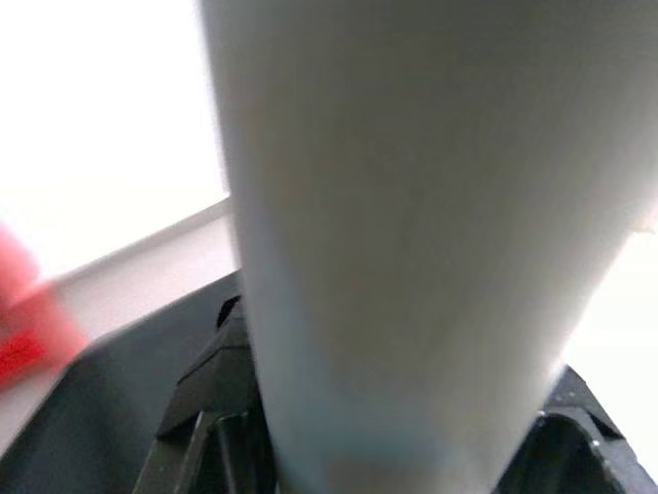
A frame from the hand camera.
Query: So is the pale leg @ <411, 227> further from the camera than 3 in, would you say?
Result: no
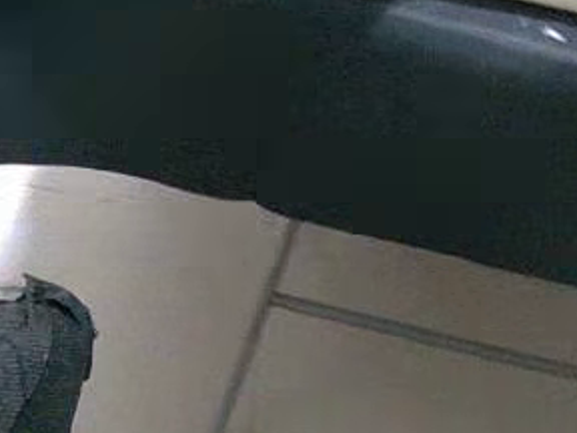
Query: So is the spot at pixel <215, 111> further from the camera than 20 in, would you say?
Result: no
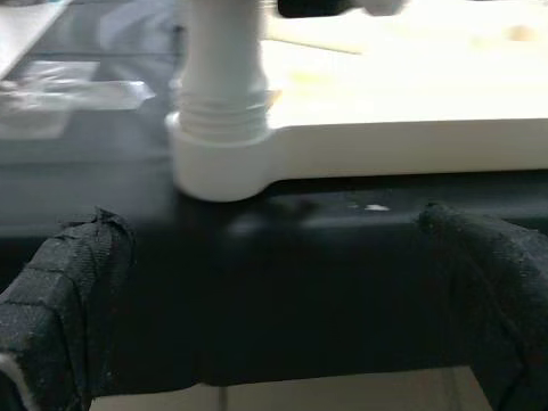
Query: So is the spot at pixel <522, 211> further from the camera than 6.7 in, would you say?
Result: yes
